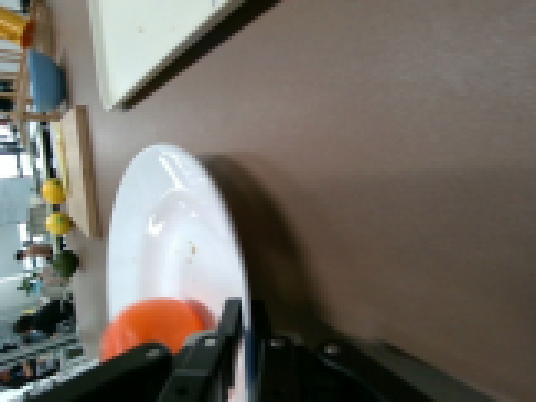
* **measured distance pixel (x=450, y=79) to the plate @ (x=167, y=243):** 21.5 cm.
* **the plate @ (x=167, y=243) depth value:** 24.9 cm.
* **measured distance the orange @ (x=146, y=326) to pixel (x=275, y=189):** 12.2 cm.
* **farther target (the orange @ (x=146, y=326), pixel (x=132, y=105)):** Pixel (x=132, y=105).
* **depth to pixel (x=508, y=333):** 8.7 cm.
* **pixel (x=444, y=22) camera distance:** 9.0 cm.
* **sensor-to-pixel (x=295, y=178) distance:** 14.7 cm.
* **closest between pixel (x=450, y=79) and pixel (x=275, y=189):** Pixel (x=450, y=79).
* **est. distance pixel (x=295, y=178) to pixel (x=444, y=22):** 7.9 cm.
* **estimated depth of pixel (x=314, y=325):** 14.9 cm.
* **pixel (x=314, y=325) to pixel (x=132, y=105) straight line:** 29.2 cm.
